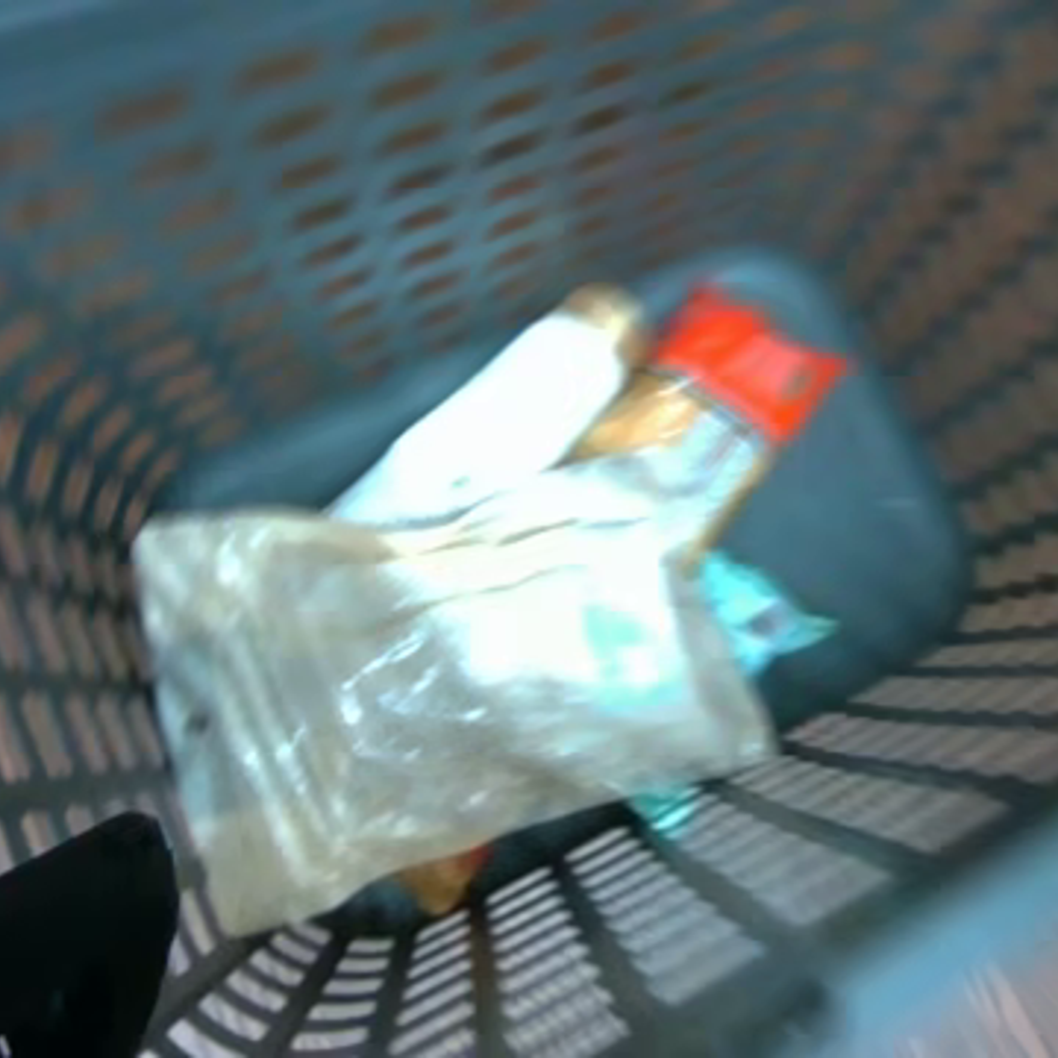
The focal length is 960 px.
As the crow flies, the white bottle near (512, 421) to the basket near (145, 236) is 16.4 cm.
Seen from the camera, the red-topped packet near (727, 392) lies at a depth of 44.0 cm.
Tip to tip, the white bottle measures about 14.7 cm.
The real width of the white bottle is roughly 5.2 cm.
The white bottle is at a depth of 42.1 cm.
